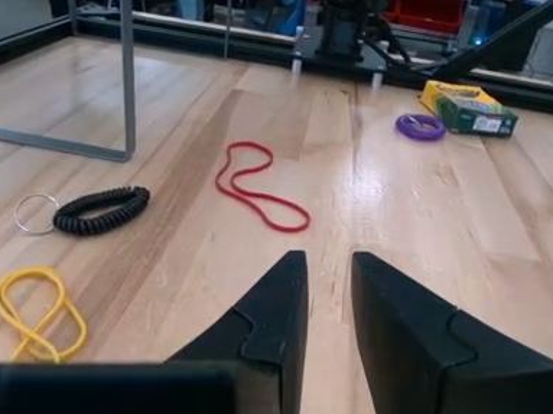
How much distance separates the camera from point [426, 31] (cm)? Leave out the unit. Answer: 380.2
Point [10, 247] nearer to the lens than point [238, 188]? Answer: Yes
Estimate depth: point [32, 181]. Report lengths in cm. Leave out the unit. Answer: 32.5
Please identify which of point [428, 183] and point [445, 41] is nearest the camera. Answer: point [428, 183]
